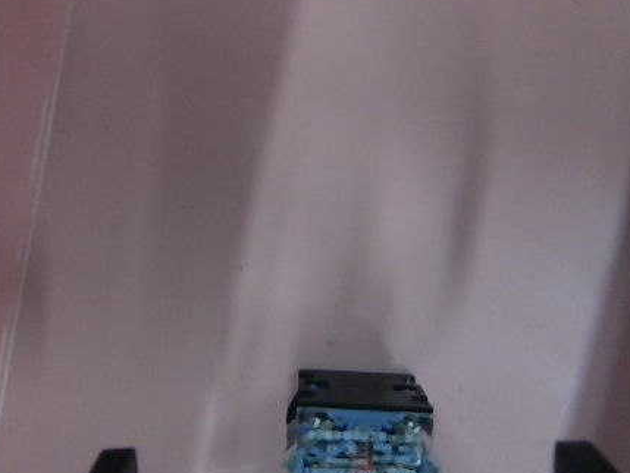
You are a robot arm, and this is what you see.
From where the picture was taken, pixel x=413, y=437 is about 165 mm away.
From the lens, pixel x=243, y=369 is about 191 mm away.
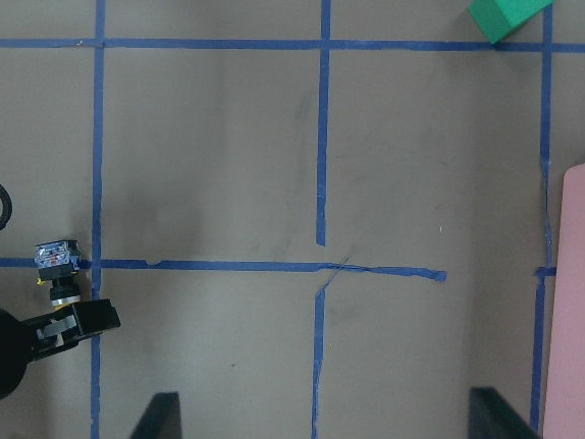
From where the picture was taken, pixel x=47, y=171 is about 509 mm away.
From the lens, pixel x=509, y=148 is about 506 mm away.
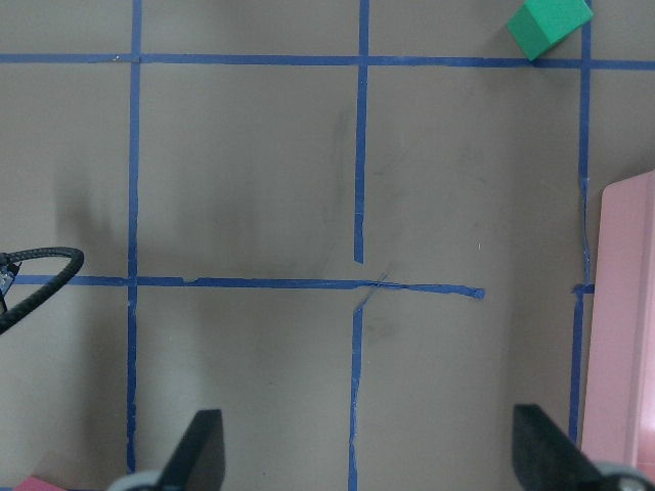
From where the picture was taken, pixel x=300, y=203 is about 506 mm away.
From the lens, pixel x=345, y=93 is about 501 mm away.
